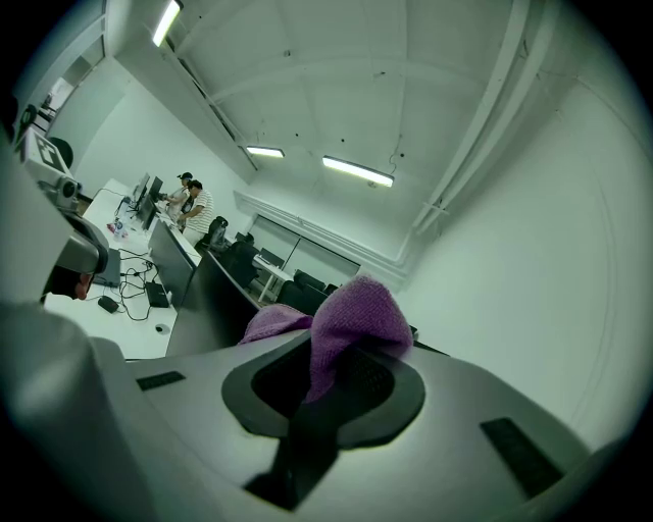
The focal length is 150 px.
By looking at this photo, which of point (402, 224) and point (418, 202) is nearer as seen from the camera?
point (418, 202)

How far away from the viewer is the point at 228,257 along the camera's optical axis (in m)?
1.399

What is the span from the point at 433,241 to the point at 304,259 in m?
3.036

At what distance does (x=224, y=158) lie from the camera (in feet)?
11.961

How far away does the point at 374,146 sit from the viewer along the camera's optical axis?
2201 mm

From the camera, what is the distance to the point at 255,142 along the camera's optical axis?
359.9cm

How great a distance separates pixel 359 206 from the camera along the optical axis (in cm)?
361.0

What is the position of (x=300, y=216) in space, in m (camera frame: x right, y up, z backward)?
(-0.597, 0.910, -3.465)

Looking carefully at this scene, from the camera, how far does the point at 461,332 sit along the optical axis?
0.886 meters

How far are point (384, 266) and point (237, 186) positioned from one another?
5.136m

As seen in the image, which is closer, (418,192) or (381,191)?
(418,192)

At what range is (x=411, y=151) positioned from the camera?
6.247 feet

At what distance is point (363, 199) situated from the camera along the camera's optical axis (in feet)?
11.854

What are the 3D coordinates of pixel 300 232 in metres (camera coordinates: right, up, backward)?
(-0.705, 0.630, -4.134)

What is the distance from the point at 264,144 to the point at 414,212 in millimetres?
4215

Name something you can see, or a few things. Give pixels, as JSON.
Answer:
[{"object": "monitor", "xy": [218, 297]}, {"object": "cloth", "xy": [351, 322]}]

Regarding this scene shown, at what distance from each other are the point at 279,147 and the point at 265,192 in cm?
152.8

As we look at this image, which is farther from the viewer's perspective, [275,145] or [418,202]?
[275,145]
